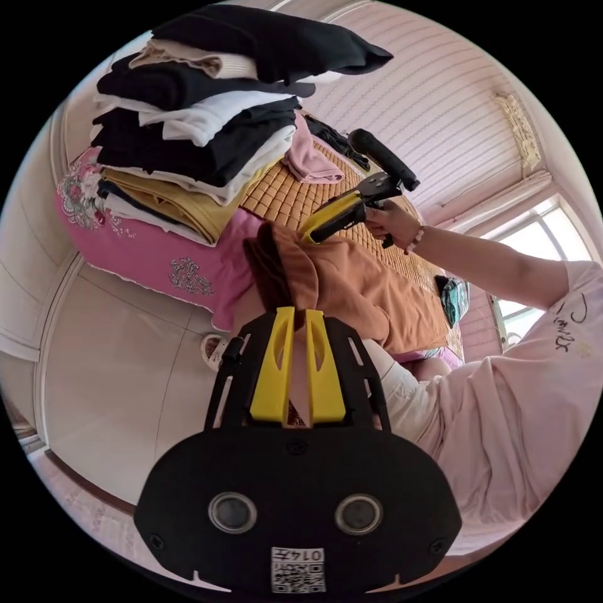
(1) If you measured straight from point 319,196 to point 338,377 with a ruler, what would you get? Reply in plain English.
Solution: Around 54.6 cm.
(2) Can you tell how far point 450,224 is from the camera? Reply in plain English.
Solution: I'd estimate 176.4 cm.
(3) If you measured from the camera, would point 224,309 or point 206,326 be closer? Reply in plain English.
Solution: Looks like point 224,309.
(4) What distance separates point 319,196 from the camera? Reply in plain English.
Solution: Point 319,196 sits about 47.7 cm away.
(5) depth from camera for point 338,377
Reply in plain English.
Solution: 7.6 cm from the camera.
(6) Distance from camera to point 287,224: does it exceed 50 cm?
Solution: no
